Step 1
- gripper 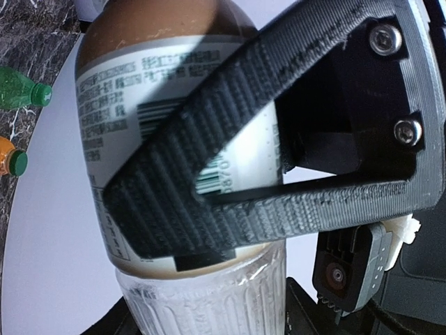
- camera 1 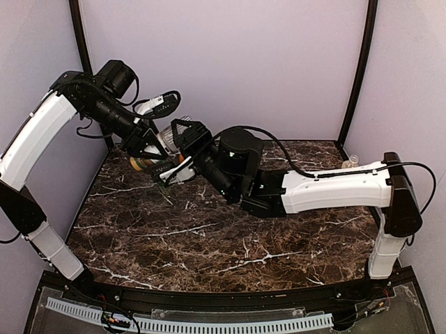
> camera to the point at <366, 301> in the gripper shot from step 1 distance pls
0.088 m
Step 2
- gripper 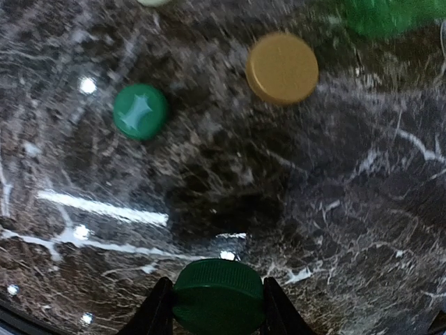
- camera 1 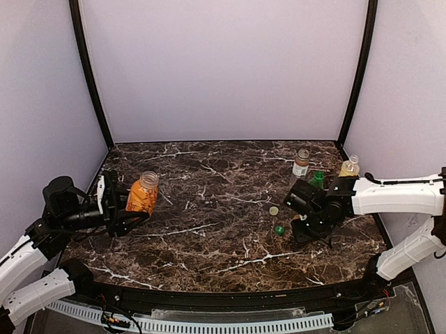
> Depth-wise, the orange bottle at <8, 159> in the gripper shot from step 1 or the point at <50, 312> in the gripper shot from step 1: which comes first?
The orange bottle at <8, 159> in the gripper shot from step 1
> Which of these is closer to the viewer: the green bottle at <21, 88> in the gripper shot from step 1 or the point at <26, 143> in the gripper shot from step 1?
The green bottle at <21, 88> in the gripper shot from step 1
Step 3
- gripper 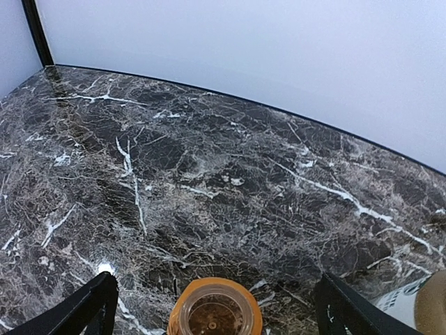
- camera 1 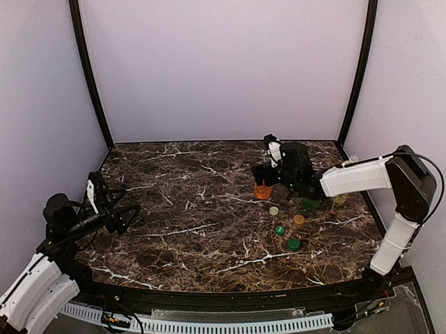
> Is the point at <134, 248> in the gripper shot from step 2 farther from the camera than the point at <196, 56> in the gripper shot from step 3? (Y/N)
N
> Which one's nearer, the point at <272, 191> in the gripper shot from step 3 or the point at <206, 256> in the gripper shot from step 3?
The point at <206, 256> in the gripper shot from step 3
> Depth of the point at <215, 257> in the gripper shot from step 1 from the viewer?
0.051 m
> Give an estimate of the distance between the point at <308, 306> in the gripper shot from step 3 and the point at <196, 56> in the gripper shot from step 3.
0.430 m
